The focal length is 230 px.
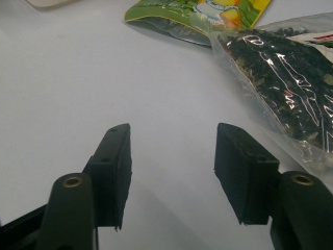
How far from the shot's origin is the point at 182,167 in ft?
0.52

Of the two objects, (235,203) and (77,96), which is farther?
(77,96)

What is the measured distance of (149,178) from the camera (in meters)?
0.15

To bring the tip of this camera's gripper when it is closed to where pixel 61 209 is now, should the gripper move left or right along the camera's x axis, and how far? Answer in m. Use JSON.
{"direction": "left", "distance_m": 0.029}

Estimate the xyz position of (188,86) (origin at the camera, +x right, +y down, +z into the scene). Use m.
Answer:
(0.020, -0.035, 0.209)

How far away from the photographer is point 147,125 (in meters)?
0.18

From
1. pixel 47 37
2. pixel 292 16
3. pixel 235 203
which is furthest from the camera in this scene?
pixel 292 16

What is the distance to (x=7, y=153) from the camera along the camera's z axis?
161 millimetres

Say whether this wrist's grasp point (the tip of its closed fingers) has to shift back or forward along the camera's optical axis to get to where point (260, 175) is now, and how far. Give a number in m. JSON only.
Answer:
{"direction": "back", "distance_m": 0.037}

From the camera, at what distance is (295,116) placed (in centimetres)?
16.0

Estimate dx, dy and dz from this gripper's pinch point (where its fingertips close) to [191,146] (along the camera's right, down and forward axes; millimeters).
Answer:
(15, 7, 56)

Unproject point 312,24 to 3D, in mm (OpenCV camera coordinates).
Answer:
(153, -105, 243)

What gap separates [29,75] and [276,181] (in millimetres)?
232

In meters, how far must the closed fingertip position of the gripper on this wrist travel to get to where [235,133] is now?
0.03

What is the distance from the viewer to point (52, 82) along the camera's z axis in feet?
0.69

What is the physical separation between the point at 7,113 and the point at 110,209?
16.6 cm

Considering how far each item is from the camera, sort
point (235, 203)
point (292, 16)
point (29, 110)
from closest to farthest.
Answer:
1. point (235, 203)
2. point (29, 110)
3. point (292, 16)

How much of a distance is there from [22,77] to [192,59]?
6.75 inches

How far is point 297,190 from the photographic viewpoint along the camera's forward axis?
67 mm

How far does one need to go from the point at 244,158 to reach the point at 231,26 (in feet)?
0.68

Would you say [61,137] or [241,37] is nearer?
[61,137]

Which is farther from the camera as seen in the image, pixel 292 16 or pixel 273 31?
pixel 292 16

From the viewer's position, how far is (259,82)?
18.5 centimetres

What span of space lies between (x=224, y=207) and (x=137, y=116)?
9.4 cm

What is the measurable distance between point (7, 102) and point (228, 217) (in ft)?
0.67

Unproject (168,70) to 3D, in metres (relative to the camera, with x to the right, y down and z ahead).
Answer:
(0.002, -0.054, 0.223)

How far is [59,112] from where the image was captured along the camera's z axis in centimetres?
18.8
